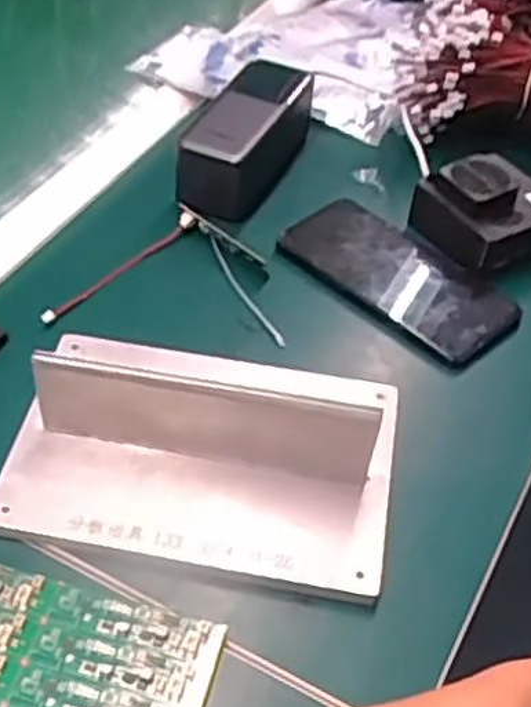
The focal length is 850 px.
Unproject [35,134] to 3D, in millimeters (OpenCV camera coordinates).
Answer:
(-184, -172, 696)

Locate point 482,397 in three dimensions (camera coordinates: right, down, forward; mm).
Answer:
(127, 28, 515)

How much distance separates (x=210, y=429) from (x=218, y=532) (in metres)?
0.053

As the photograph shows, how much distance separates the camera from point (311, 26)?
2.491 ft

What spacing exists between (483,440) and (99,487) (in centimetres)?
22.1

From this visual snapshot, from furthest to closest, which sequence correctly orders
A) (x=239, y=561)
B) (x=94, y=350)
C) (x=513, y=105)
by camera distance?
(x=513, y=105), (x=94, y=350), (x=239, y=561)

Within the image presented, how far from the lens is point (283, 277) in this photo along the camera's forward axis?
56.6 centimetres

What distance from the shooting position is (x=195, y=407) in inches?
16.70

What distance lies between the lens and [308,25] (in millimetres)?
762

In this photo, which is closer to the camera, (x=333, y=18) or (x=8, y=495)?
(x=8, y=495)

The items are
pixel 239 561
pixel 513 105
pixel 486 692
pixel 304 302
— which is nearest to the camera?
pixel 486 692

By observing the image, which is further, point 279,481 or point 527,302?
point 527,302

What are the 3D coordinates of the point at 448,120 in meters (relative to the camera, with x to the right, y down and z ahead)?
(0.132, -0.166, 0.661)

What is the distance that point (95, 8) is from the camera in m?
0.860

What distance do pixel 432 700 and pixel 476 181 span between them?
36.6cm

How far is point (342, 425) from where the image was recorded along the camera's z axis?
420mm

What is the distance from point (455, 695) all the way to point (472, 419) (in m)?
0.223

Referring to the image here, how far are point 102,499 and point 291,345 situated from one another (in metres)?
0.165

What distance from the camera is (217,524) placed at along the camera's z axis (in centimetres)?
42.2

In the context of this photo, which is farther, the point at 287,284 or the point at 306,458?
the point at 287,284

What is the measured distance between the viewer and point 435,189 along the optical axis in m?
0.586

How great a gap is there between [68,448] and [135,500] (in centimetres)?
5.2

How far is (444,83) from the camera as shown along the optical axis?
648 millimetres
